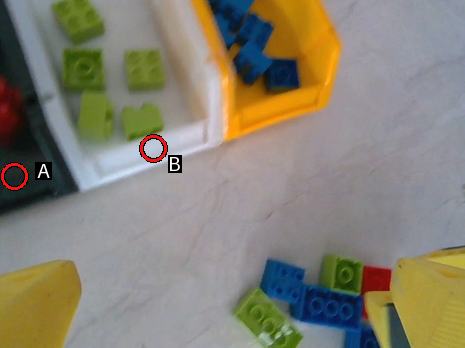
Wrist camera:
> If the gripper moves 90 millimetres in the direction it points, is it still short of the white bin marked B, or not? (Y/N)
Y
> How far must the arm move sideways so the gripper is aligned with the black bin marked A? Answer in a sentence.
I'd say 148 millimetres to the left.
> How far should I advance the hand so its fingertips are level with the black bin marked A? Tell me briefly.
116 millimetres along the approach axis.
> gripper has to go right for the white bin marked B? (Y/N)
N
